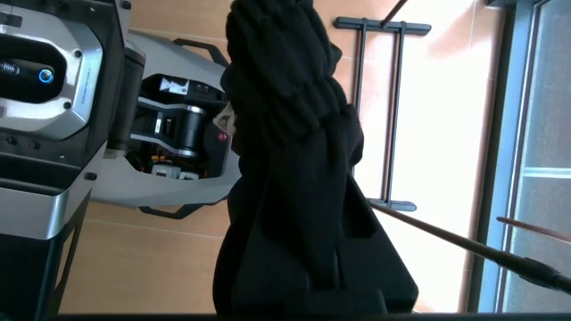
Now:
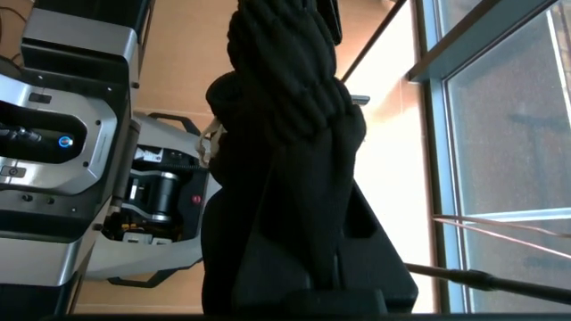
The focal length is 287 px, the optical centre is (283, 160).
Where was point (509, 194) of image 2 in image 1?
out of view
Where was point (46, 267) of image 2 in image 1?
[32, 218]
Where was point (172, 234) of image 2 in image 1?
[199, 169]
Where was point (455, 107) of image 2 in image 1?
[543, 42]
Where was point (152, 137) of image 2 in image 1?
[176, 67]
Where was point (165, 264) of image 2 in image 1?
[191, 199]
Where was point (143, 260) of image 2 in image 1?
[170, 194]
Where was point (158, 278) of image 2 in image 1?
[185, 211]
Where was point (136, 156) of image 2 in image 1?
[159, 88]
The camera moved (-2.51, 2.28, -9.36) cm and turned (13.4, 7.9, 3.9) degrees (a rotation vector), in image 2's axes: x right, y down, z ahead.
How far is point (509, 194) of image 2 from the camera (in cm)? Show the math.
Same point in image 1: out of view, so can't triangulate
Depth ≈ 110.9 cm
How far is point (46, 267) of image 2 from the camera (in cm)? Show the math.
Same point in image 1: (32, 218)
Lens distortion: small
With the camera's turn undone = (32, 218) rotated by (-13.4, -7.9, -3.9) degrees = (-71, 333)
Shift in x = -71 − 46 = -117 px
Pixels from centre = -71 − 283 = -354 px
Depth = (focal length × move right − pixels from centre × move ahead) / shift = (287 × (-2.51) − (-354) × (-9.36)) / (-117) = (-720.37 − 3313.44) / (-117) = -4033.81 / (-117) = 34.5 cm
